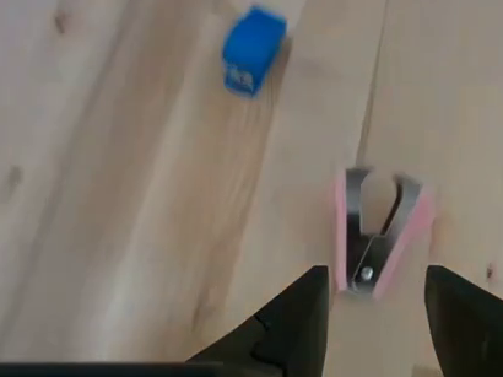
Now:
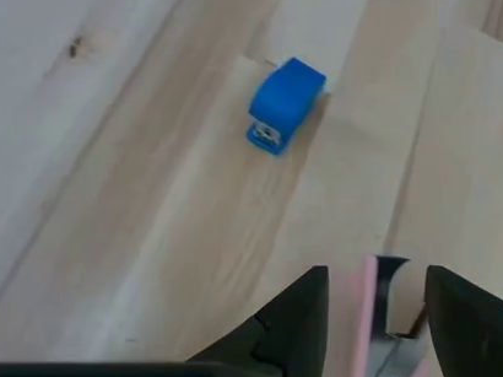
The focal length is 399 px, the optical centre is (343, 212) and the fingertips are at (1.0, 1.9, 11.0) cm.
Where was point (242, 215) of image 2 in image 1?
[229, 153]
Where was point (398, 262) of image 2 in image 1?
[365, 173]
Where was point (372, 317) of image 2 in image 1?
[346, 220]
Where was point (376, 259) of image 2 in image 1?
[345, 172]
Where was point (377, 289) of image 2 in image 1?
[347, 196]
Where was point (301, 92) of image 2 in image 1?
[266, 38]
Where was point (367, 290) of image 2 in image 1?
[339, 198]
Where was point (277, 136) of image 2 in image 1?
[251, 80]
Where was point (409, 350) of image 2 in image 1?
[381, 244]
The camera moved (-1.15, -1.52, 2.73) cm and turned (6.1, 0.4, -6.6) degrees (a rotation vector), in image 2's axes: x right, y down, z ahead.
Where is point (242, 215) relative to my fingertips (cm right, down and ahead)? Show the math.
Match in image 1: (229, 153)
Lens distortion: small
Corrected for the turn = (229, 153) rotated by (-6.1, -0.4, 6.6) degrees = (232, 183)
Disparity in y = 183 − 215 = -32 px
Pixels from centre = 183 − 212 = -29 px
Depth = (focal length × move down − pixels from centre × move ahead) / disparity = (399 × (-1.52) − (-29) × 2.73) / (-32) = (-606.48 − (-79.17)) / (-32) = -527.31 / (-32) = 16.5 cm
Right of the camera = (x − centre x) × depth / focal length = (242 − 343) × 16.5 / 399 = -4.2 cm
Down from the camera = (y − centre y) × depth / focal length = (215 − 212) × 16.5 / 399 = 0.1 cm
From the fingertips = (right, down, depth) − fingertips = (-4.2, 0.1, 16.5) − (1.0, 1.9, 11.0) = (-5.2, -1.8, 5.5) cm
Would closing now pinch that exact spot? no
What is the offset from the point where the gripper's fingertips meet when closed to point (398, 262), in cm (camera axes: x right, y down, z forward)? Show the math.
Match in image 1: (365, 173)
Lens distortion: small
Corrected for the turn = (365, 173) rotated by (-6.1, -0.4, 6.6) degrees = (364, 218)
Disparity in y = 218 − 262 = -44 px
Pixels from centre = 218 − 212 = 6 px
Depth = (focal length × move down − pixels from centre × move ahead) / disparity = (399 × (-1.52) − 6 × 2.73) / (-44) = (-606.48 − 16.38) / (-44) = -622.86 / (-44) = 14.2 cm
Right of the camera = (x − centre x) × depth / focal length = (398 − 343) × 14.2 / 399 = 2.0 cm
Down from the camera = (y − centre y) × depth / focal length = (262 − 212) × 14.2 / 399 = 1.8 cm
From the fingertips = (right, down, depth) − fingertips = (2.0, 1.8, 14.2) − (1.0, 1.9, 11.0) = (1.0, -0.1, 3.2) cm
Would closing now pinch that exact spot? no
